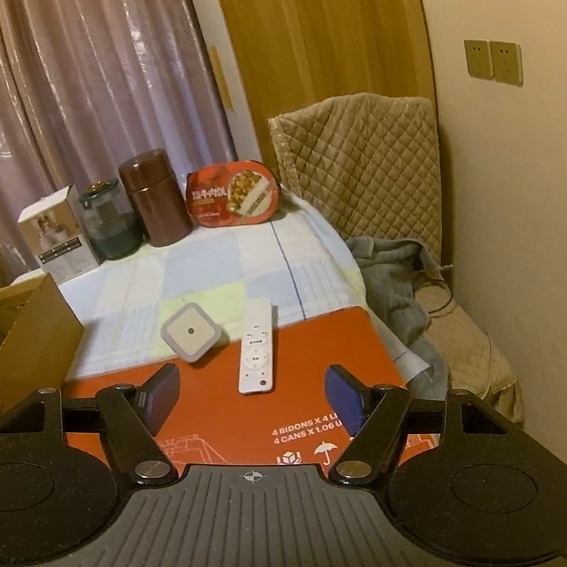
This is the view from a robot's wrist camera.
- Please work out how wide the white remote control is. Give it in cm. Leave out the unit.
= 4.0
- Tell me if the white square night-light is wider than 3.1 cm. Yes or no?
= Yes
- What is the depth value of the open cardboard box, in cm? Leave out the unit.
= 39.4
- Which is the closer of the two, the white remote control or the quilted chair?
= white remote control
